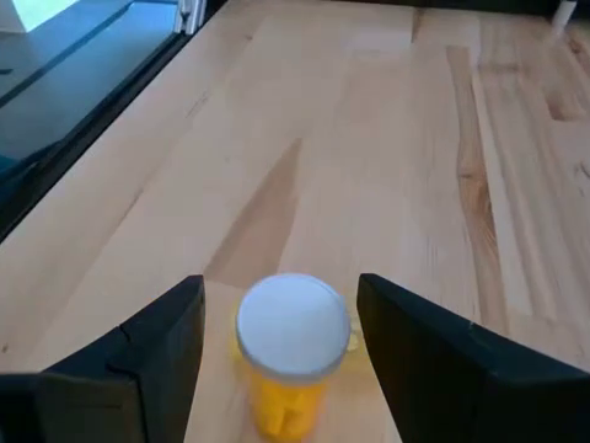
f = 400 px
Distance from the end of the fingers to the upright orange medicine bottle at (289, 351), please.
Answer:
approx 2.4 centimeters
